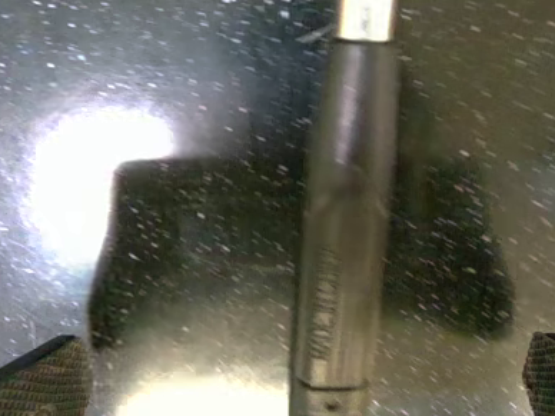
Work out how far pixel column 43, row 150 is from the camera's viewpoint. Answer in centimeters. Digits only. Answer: 9
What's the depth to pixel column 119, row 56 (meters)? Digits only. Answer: 0.09
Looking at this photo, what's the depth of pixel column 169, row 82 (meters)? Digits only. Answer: 0.09
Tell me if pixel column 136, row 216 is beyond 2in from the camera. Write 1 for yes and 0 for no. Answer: 1
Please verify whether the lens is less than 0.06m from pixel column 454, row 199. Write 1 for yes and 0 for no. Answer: 0
